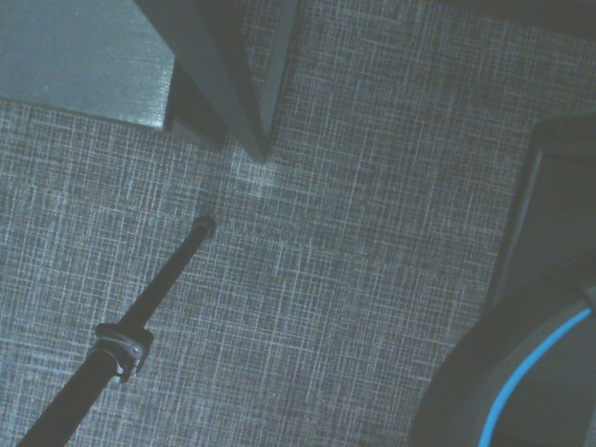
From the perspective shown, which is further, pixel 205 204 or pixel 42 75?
pixel 205 204

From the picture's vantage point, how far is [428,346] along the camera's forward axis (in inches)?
32.87

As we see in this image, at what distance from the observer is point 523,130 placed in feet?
2.696

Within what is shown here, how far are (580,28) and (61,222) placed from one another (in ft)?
2.534

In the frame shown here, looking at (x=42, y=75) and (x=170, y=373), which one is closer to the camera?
(x=42, y=75)

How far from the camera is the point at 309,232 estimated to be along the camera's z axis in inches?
32.23

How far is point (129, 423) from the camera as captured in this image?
828 millimetres

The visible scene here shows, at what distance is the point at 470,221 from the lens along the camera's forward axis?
0.827 metres

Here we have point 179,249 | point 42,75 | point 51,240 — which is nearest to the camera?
point 42,75

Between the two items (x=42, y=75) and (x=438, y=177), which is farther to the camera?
(x=438, y=177)

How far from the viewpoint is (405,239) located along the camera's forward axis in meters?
0.825

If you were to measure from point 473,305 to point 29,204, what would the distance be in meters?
0.637

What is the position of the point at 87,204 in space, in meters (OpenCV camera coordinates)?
(-0.290, -0.027, 0.801)

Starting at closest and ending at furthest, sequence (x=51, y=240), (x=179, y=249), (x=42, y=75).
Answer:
(x=42, y=75), (x=179, y=249), (x=51, y=240)

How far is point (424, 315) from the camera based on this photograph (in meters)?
0.832

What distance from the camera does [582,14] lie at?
81.5 cm

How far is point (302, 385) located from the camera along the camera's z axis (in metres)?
0.835

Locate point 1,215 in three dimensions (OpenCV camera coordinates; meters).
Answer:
(-0.405, -0.011, 0.800)

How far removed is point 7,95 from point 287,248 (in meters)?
0.505

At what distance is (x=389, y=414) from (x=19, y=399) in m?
0.523

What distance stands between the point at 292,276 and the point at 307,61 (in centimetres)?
30.3

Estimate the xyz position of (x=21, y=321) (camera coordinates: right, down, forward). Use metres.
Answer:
(-0.383, 0.137, 0.812)

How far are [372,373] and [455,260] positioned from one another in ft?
0.663
